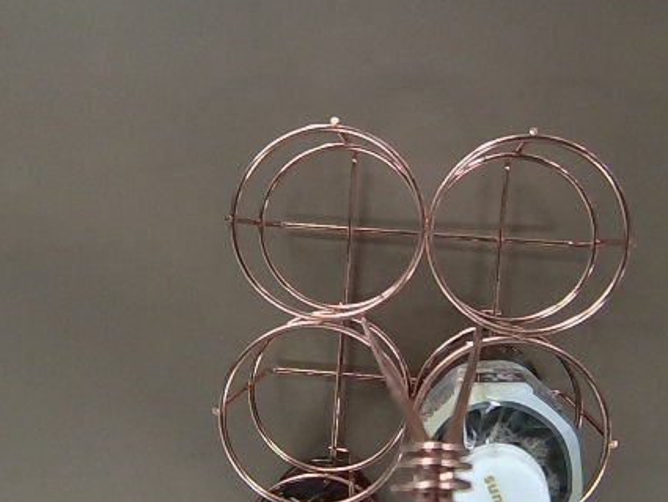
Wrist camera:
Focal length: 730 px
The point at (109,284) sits 18 in from the camera.
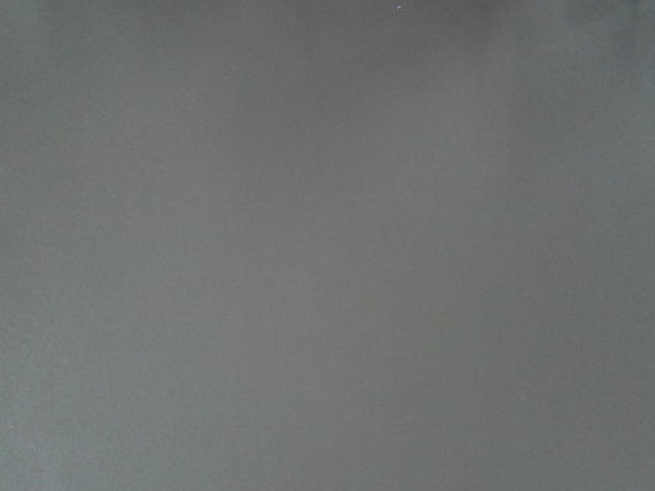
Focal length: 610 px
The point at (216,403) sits 14 in from the camera.
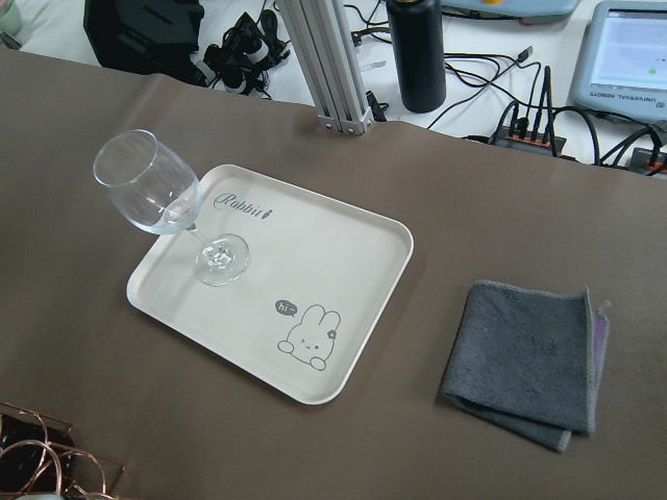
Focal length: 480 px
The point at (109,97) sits 32 in from the camera.
